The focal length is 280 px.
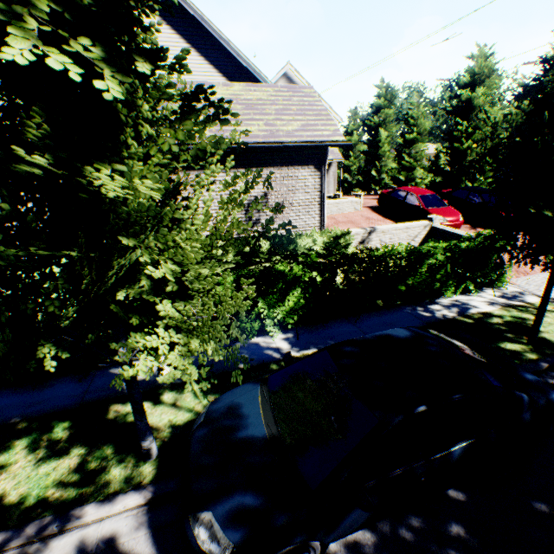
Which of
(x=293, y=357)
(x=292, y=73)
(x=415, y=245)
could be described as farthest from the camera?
(x=292, y=73)

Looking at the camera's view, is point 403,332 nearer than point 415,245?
Yes

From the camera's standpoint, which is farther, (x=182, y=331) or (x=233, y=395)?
(x=233, y=395)

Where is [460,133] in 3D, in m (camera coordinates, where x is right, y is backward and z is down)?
(14.06, -21.27, -11.00)

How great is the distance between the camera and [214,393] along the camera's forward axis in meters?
5.31

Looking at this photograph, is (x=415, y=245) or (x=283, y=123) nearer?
(x=283, y=123)

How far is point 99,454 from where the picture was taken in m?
4.23

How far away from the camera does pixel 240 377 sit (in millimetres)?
2260

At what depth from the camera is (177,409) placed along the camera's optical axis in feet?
16.4

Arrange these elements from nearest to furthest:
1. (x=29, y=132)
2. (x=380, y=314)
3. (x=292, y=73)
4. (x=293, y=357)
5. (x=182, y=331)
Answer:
(x=29, y=132) → (x=182, y=331) → (x=293, y=357) → (x=380, y=314) → (x=292, y=73)

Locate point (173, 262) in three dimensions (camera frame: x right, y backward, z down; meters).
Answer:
(-1.12, -2.99, -0.15)

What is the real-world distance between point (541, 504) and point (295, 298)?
16.5 ft

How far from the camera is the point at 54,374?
19.9 feet

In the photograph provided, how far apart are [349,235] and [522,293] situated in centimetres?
567

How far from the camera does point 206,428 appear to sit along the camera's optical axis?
3.54m

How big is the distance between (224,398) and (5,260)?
3005mm

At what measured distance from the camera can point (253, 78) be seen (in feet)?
49.3

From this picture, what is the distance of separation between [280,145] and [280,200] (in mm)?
1798

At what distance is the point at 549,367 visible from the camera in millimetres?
5664

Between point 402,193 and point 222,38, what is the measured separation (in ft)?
39.9

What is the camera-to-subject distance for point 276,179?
9727 mm

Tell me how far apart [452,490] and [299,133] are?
9.84 m

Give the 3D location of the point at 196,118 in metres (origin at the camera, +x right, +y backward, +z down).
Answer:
(-0.77, -2.65, -1.52)
